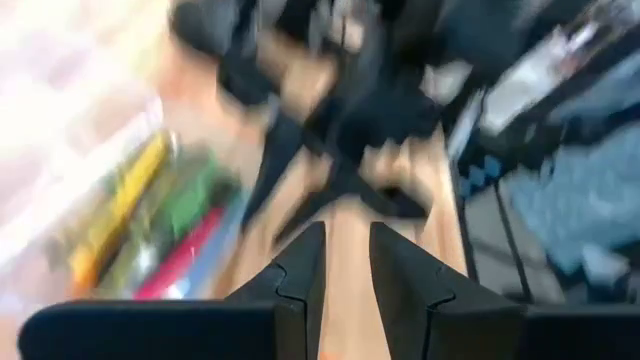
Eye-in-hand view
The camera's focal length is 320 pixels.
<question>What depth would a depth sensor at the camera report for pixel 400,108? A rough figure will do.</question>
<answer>8 inches</answer>
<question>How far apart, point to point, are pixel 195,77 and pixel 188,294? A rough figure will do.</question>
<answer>11 inches</answer>
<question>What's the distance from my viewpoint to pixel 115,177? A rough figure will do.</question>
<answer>12 inches</answer>
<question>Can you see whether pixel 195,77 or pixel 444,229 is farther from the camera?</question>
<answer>Pixel 444,229</answer>
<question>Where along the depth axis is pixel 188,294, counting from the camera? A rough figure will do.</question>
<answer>11 inches</answer>
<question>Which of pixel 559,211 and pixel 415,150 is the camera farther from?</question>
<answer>Pixel 559,211</answer>
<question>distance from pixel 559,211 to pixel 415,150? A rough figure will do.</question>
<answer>83 inches</answer>
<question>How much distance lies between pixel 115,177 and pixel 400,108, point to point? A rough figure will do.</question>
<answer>11 inches</answer>
